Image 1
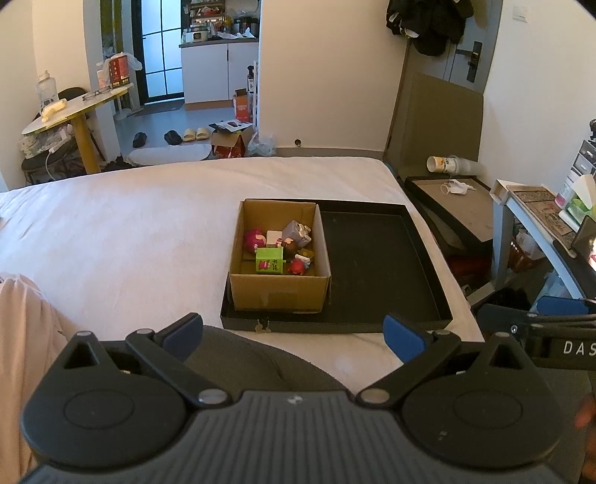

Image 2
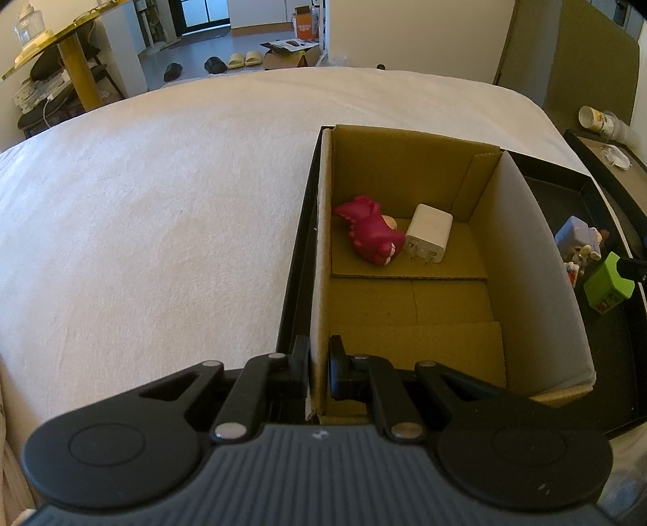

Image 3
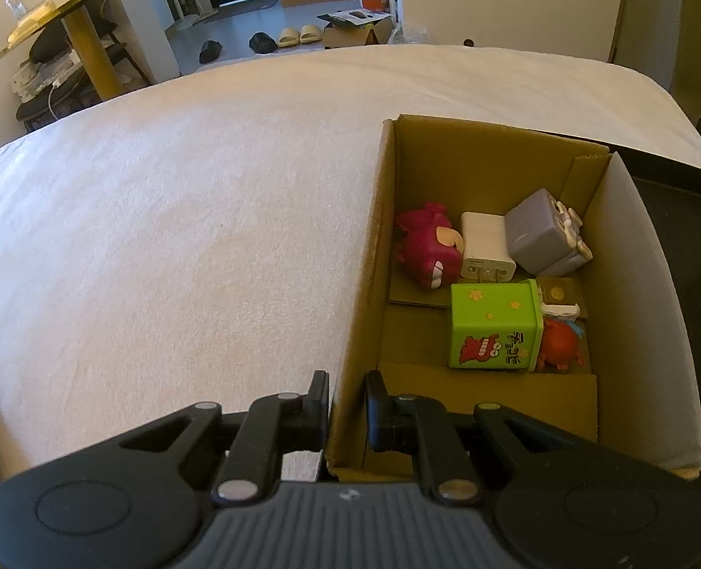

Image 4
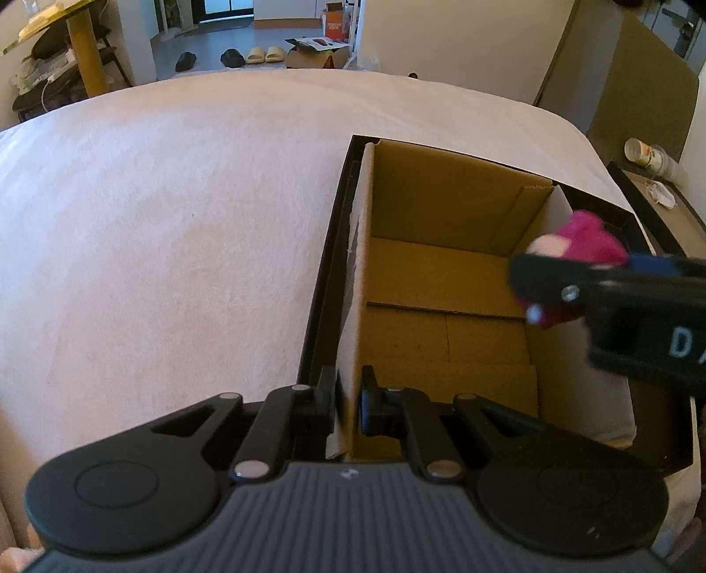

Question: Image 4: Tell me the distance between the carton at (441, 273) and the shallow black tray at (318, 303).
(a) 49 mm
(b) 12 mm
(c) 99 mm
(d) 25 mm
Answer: c

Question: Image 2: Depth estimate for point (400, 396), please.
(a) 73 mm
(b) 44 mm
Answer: a

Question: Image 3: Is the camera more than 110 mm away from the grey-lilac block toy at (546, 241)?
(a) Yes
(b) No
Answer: a

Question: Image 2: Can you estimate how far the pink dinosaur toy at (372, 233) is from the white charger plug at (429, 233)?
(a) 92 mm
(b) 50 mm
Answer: b

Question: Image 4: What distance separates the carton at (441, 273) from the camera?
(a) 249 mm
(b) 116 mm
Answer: a

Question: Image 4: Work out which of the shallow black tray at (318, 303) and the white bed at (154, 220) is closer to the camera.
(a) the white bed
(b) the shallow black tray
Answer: b

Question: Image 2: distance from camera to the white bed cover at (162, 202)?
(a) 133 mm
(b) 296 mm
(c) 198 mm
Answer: b

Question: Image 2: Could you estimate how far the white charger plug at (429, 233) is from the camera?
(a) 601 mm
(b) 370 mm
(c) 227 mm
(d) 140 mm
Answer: c

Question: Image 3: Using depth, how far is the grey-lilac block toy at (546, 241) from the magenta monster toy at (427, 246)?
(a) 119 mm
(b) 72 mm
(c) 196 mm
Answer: b

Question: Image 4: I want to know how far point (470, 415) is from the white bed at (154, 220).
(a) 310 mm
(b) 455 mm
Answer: a

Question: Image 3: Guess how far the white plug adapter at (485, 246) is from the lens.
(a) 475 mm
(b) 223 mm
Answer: b

